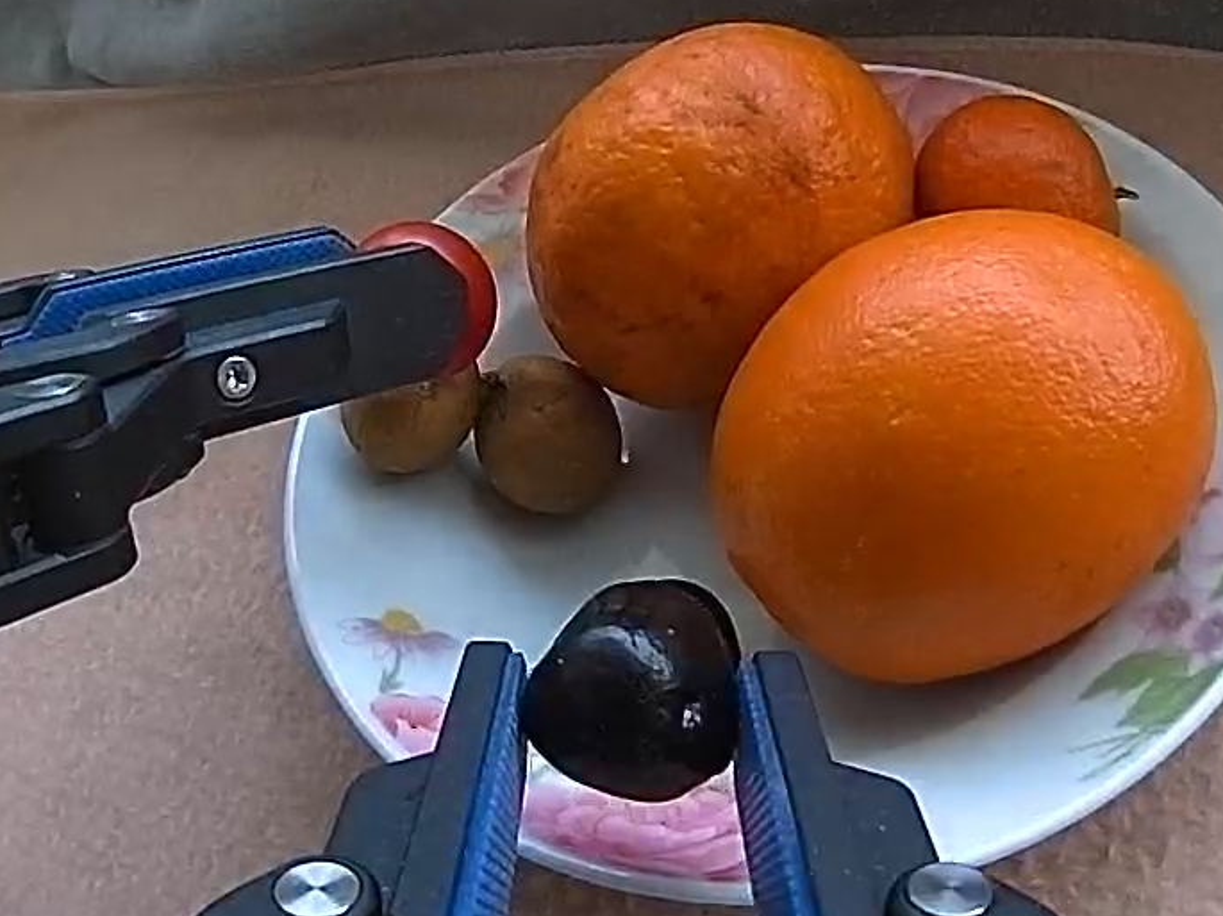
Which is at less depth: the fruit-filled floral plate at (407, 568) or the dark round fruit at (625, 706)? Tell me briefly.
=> The nearer one is the dark round fruit.
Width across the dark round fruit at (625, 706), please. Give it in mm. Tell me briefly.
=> 22 mm wide.
